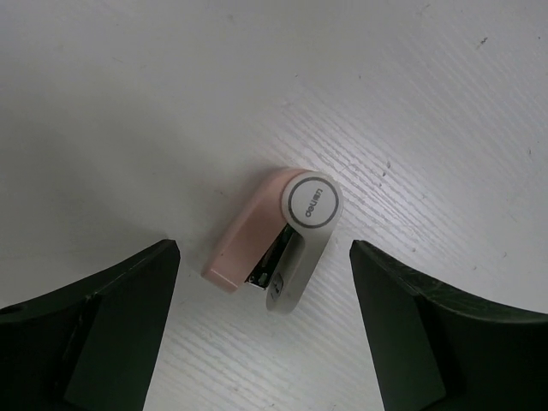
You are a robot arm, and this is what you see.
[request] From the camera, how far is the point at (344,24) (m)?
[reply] 0.153
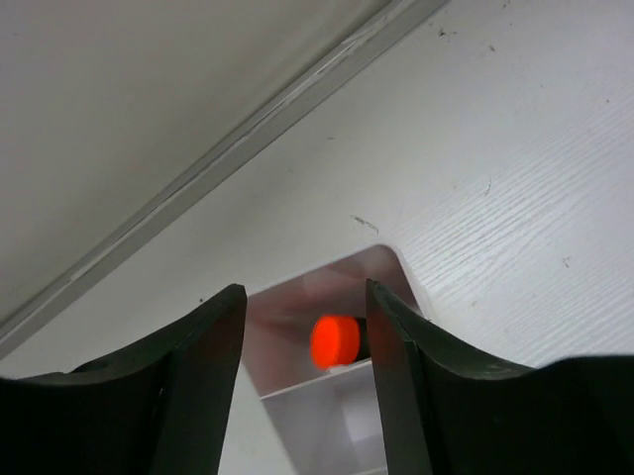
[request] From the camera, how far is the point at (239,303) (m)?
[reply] 0.141
